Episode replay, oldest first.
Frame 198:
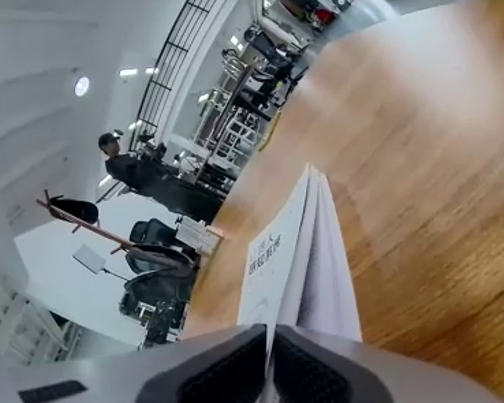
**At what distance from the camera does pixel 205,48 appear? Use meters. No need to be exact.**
~4.8 m.

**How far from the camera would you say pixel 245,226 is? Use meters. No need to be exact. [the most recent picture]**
~0.5 m.

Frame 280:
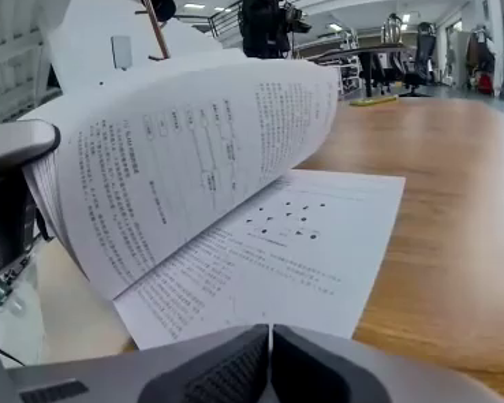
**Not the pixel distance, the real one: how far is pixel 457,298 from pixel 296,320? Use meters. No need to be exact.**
~0.1 m.

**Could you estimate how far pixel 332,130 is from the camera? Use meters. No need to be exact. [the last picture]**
~0.4 m.

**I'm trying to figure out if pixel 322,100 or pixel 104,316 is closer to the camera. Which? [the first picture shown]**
Pixel 322,100.

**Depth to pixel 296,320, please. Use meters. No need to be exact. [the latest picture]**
~0.1 m.

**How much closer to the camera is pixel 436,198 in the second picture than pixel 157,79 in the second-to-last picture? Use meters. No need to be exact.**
5.0 m.

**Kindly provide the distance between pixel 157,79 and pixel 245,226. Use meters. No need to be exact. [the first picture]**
~6.4 m.

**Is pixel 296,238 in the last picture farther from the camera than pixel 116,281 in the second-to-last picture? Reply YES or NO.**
NO.

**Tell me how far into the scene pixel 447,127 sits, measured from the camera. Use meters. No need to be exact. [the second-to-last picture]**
~0.1 m.

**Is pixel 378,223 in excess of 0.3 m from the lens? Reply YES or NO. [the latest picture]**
NO.

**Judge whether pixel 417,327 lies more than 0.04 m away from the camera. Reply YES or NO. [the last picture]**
YES.

